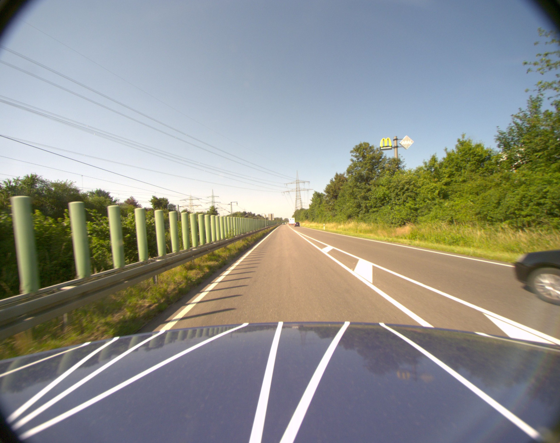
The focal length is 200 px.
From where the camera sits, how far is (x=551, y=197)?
783cm

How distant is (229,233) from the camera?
11.7 metres

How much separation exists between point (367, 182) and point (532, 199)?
60.5 feet

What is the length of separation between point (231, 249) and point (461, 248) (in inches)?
478

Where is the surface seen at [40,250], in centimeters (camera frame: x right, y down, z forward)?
(-591, 66, 484)

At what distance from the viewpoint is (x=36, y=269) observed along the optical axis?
439 cm

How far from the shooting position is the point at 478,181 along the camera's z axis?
41.5 feet

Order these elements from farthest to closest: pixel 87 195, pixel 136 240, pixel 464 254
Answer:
pixel 87 195 → pixel 464 254 → pixel 136 240

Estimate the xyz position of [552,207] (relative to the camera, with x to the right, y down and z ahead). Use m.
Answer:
(11.76, -0.69, 8.51)

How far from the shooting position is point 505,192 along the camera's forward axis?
9.83m

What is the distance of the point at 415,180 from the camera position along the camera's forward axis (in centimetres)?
1812

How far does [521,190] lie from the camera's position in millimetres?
9298

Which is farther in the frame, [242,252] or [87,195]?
[87,195]

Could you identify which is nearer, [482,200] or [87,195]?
[482,200]

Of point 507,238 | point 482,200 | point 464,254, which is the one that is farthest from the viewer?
point 482,200

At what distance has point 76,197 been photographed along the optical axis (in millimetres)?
32135

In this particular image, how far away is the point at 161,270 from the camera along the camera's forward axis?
4.54 meters

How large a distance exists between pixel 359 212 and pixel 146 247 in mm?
25886

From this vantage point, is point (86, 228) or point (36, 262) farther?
point (86, 228)

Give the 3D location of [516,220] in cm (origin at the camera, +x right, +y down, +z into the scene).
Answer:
(1135, -14, 950)

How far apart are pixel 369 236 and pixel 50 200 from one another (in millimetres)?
46581

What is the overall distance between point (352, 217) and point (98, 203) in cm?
4722

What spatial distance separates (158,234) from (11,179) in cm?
3798
